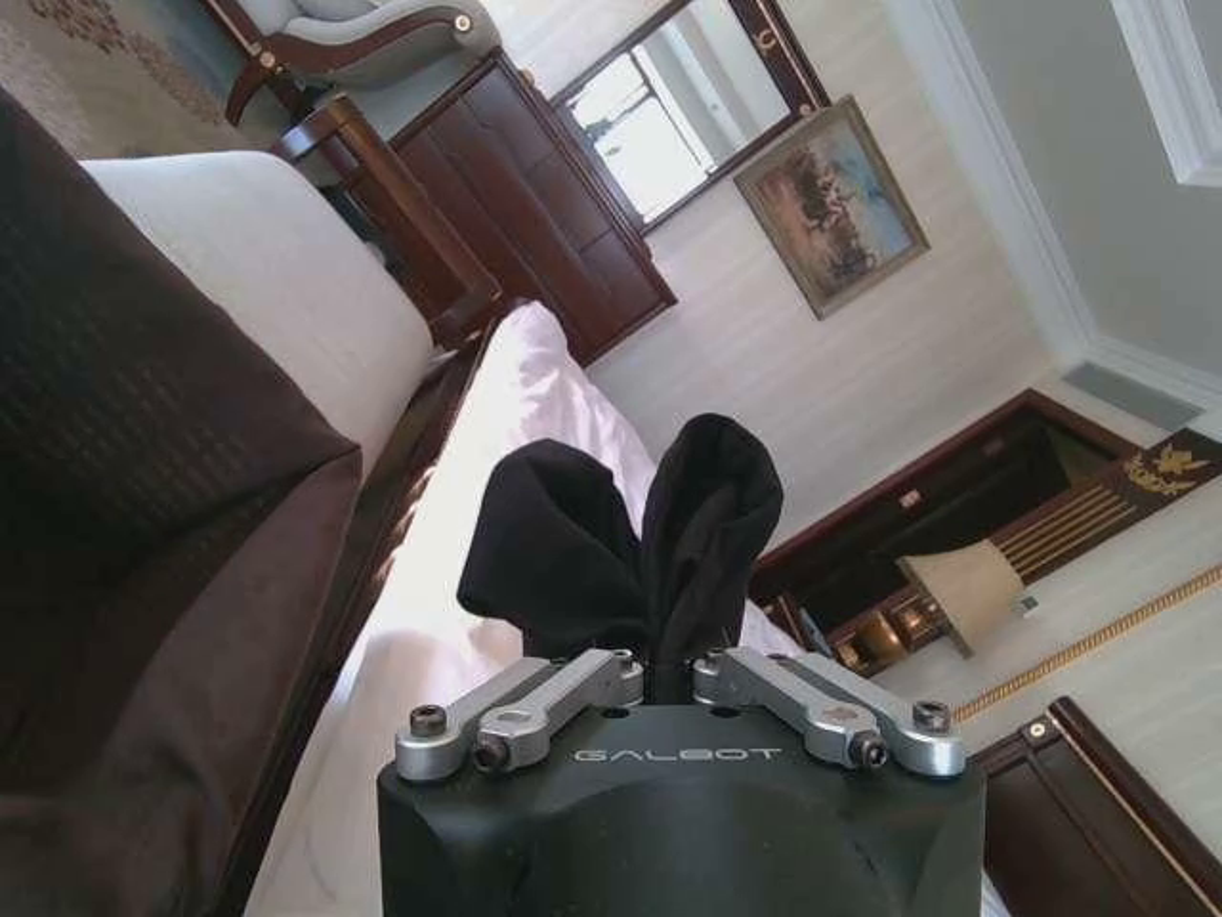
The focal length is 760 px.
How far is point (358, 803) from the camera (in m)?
0.380
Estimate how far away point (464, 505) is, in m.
0.685
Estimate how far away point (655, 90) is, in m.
3.158
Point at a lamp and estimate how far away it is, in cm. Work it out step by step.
Position in the image: (974, 583)
Edges: (938, 604), (1005, 556)
Apparent size = √((1005 − 938)² + (604 − 556)²) = 82 px
Actual size ≈ 30.0 cm
Depth = focal length × actual size ÷ apparent size = 760 × 30.0 ÷ 82 = 278.0 cm
